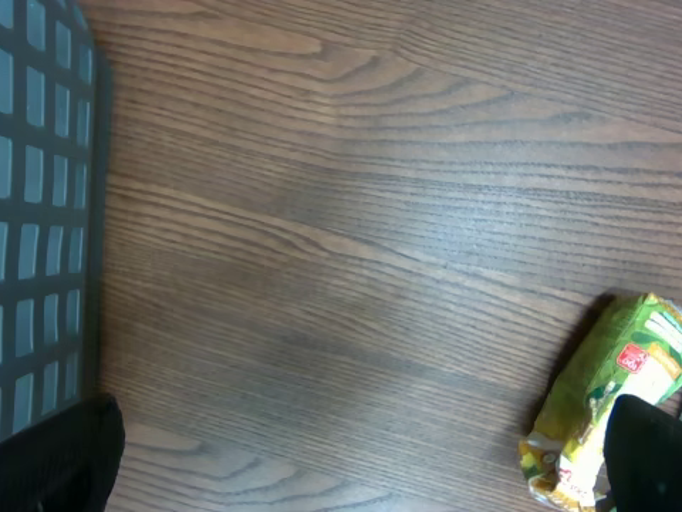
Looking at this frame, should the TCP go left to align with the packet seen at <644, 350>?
nope
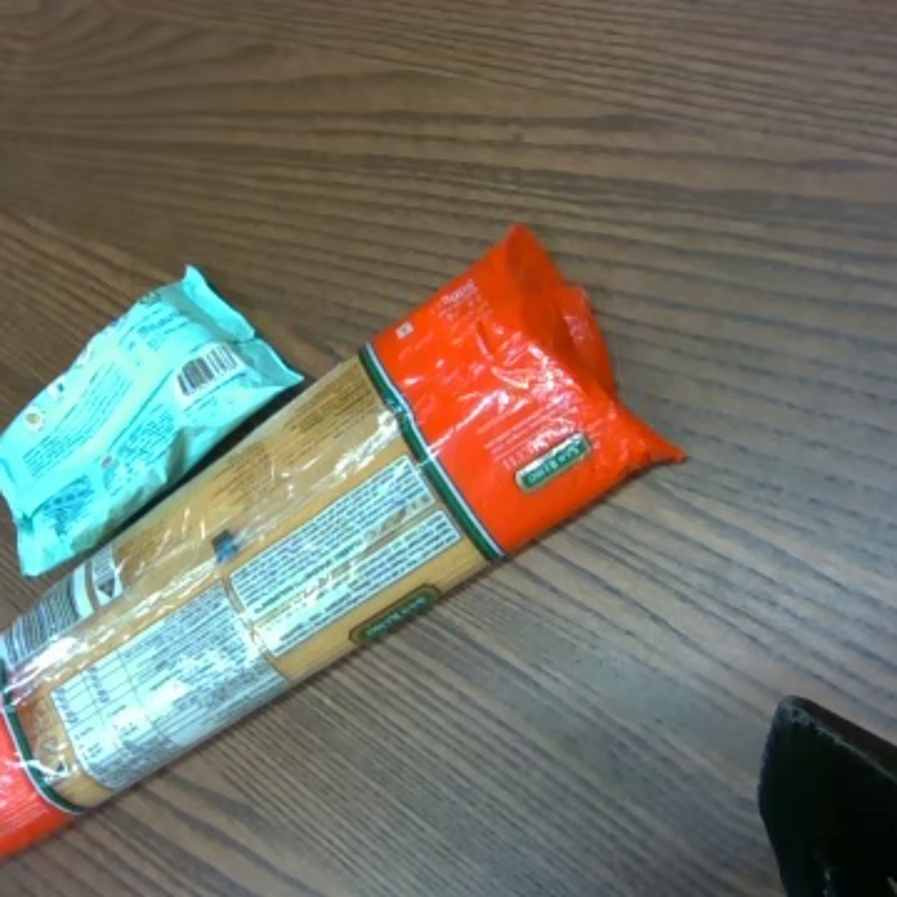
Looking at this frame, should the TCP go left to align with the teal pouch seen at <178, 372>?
yep
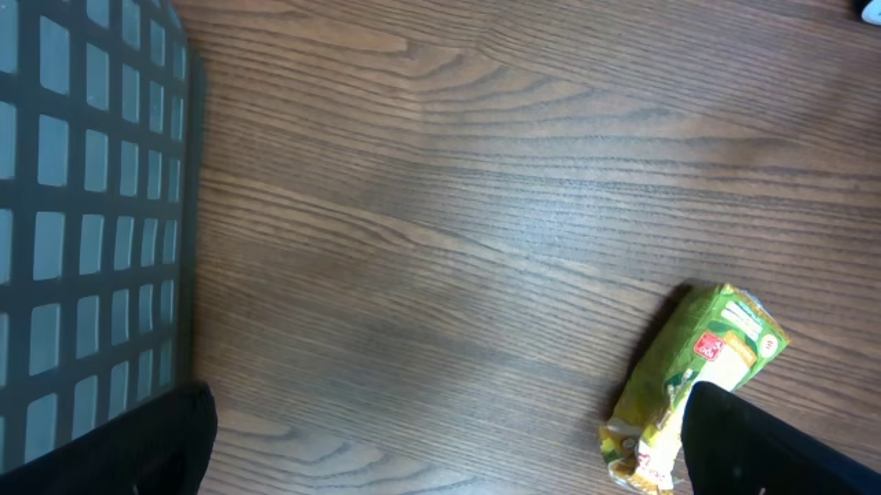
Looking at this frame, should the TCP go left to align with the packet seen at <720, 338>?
nope
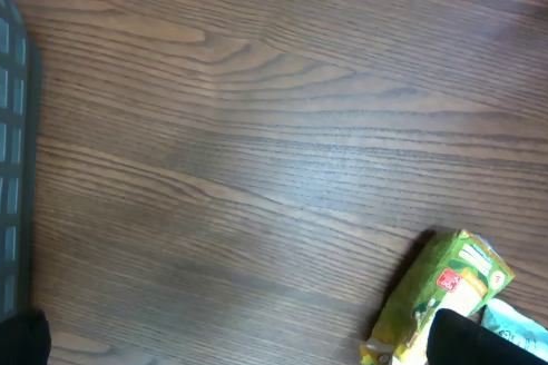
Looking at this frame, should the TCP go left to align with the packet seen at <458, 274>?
nope
